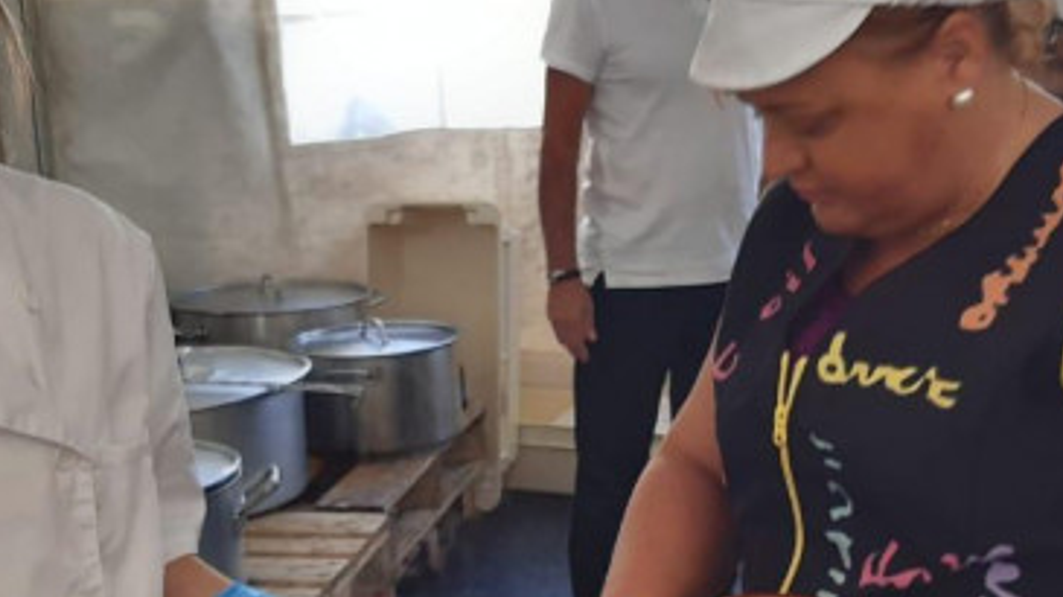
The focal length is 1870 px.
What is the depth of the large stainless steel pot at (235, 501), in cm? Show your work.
Edge pixels: (228, 446), (228, 576)
Actual span ~ 25.8 cm
Apparent span = 576 - 446 = 130 px
Distance from the camera = focal length * actual span / apparent span = 1870 * 25.8 / 130 = 371.1 cm
